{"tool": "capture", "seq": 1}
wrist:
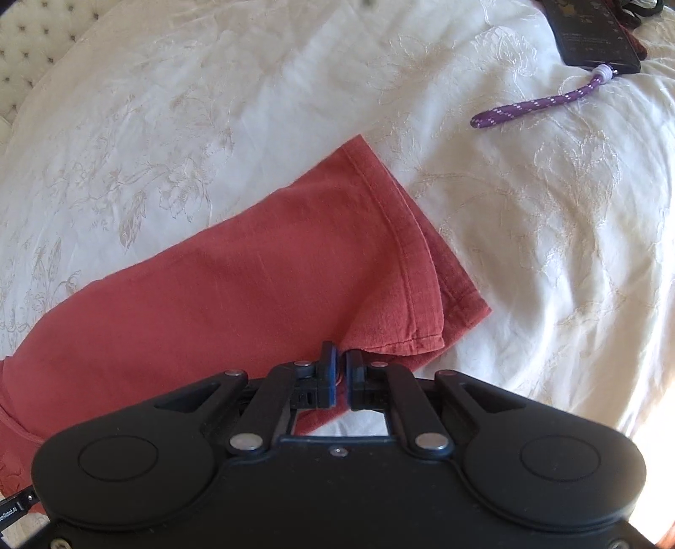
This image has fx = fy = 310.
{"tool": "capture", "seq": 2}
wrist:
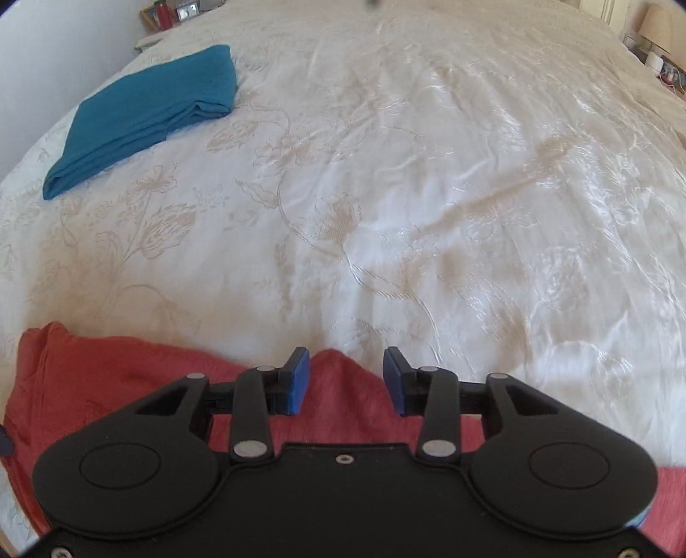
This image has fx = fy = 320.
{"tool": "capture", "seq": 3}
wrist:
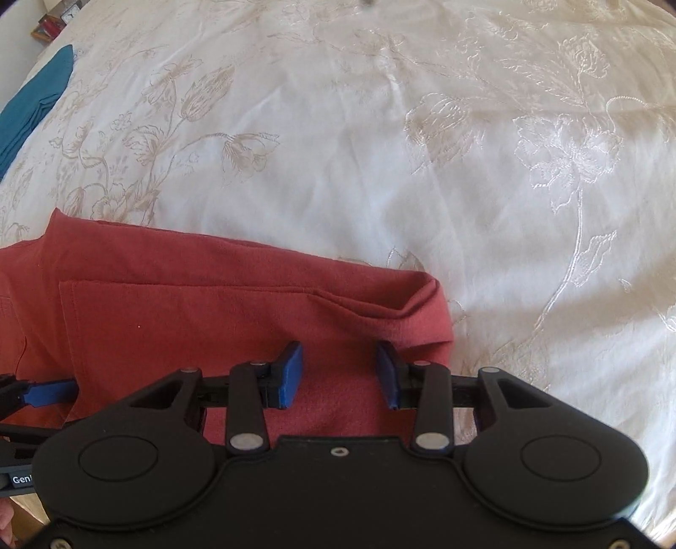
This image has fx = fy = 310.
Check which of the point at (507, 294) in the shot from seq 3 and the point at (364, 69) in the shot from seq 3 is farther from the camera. The point at (364, 69) in the shot from seq 3.
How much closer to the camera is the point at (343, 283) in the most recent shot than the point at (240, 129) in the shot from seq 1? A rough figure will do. 12cm.
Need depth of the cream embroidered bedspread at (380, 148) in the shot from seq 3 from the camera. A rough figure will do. About 18cm.
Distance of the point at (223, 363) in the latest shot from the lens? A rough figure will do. About 14cm.
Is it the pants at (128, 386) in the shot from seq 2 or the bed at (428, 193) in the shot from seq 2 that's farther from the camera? The bed.
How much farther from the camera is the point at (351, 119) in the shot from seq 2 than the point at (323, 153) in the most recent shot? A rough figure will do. 13cm.
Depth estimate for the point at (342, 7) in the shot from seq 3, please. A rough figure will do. About 23cm.
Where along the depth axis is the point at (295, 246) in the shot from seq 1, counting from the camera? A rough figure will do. About 19cm.
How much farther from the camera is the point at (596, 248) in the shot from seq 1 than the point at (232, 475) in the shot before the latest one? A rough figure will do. 8cm.
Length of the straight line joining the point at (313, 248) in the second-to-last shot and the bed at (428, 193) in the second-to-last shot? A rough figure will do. About 11cm.
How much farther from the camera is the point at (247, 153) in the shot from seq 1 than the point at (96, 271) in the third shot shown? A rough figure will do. 8cm.
